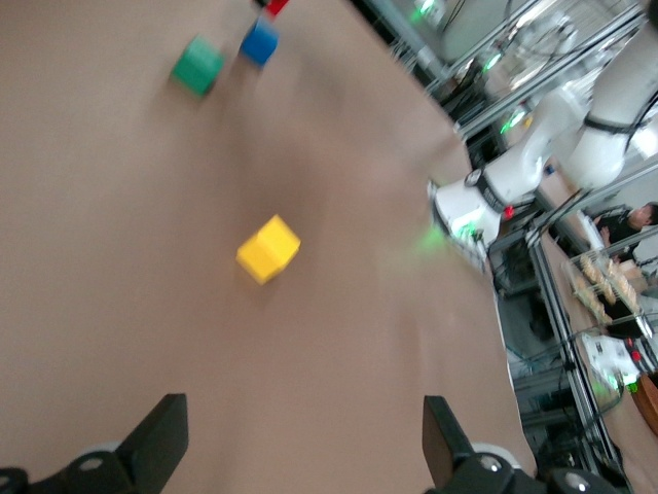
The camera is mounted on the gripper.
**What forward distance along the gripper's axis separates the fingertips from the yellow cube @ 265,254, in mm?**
319 millimeters

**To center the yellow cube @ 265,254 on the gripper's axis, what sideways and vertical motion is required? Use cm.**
left by 7.0 centimeters, up by 3.1 centimeters

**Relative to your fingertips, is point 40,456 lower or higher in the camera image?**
lower

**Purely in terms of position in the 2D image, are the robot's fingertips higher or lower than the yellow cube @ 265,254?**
lower

